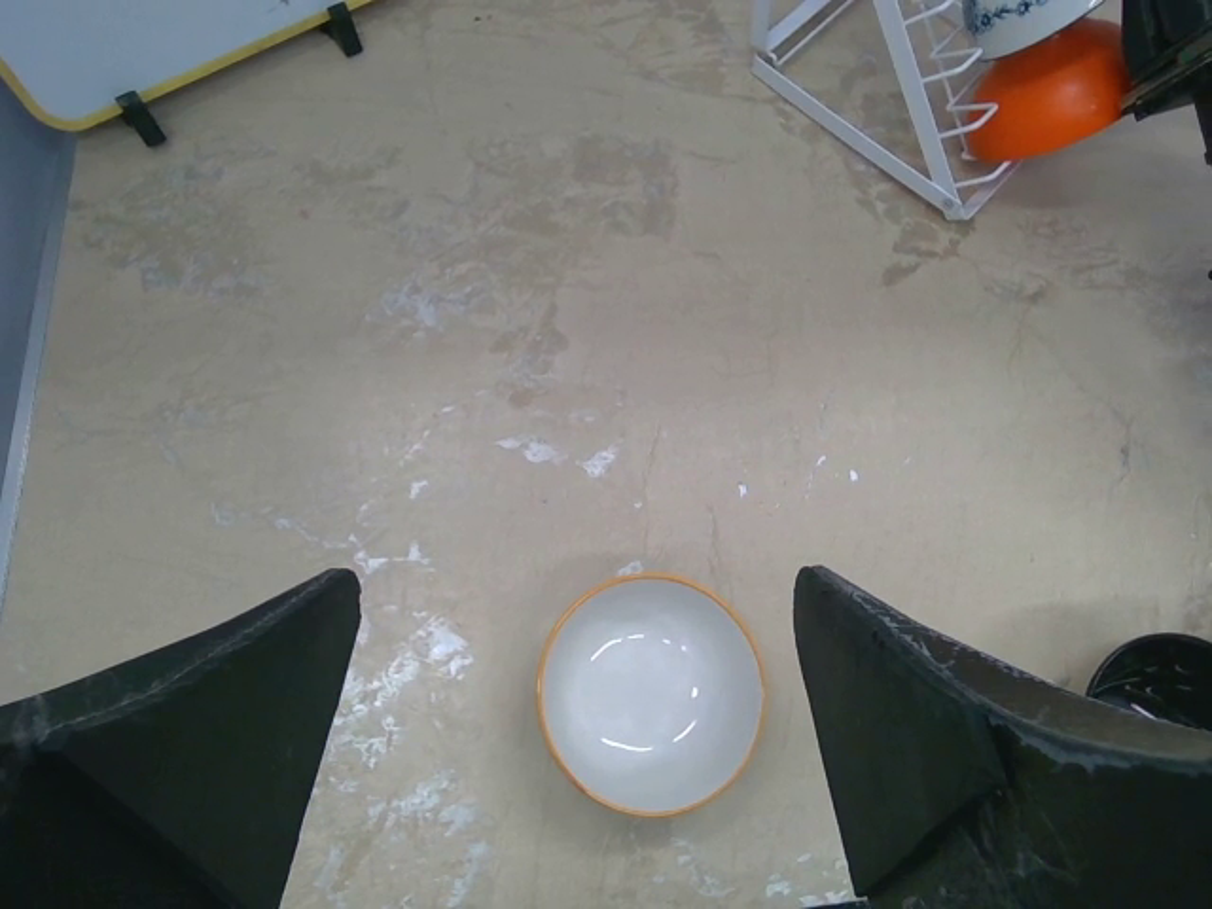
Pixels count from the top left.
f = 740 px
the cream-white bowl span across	11.2 centimeters
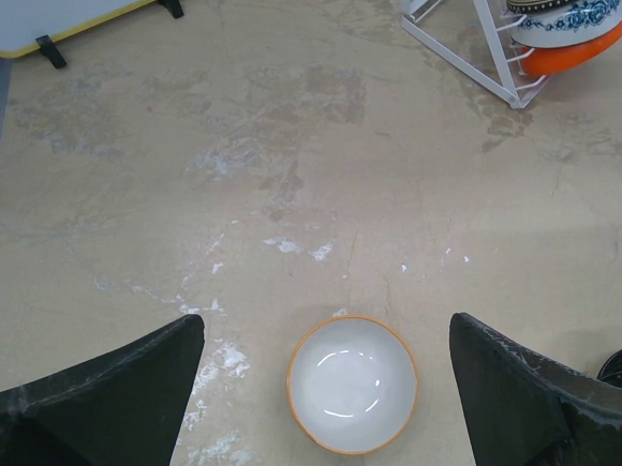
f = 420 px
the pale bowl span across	11.2 centimeters
